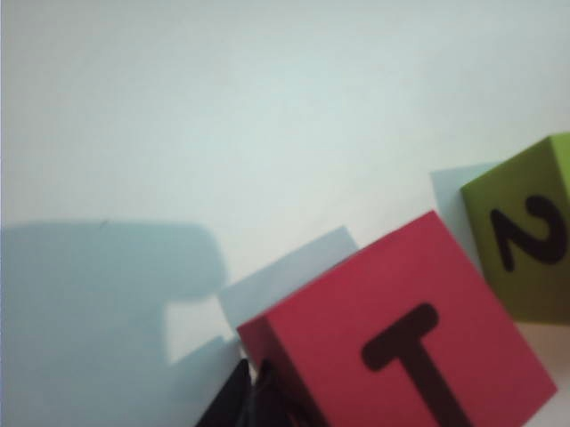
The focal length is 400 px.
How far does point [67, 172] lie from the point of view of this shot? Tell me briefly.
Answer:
It's 0.142 m away.
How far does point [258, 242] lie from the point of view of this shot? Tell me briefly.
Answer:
It's 0.142 m away.
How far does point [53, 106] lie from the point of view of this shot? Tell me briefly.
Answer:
It's 0.147 m away.
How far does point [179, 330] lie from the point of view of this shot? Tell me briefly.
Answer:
It's 0.134 m away.
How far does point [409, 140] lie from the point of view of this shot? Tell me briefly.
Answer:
It's 0.155 m away.
